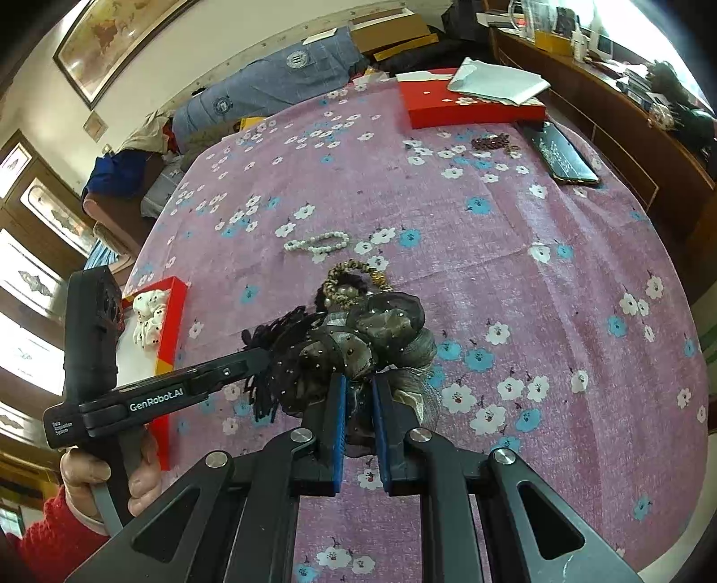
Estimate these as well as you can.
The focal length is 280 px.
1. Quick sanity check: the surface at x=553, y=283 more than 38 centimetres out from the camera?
nope
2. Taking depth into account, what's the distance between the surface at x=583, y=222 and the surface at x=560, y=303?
11.3 centimetres
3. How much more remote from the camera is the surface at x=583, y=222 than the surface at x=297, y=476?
14.4 centimetres
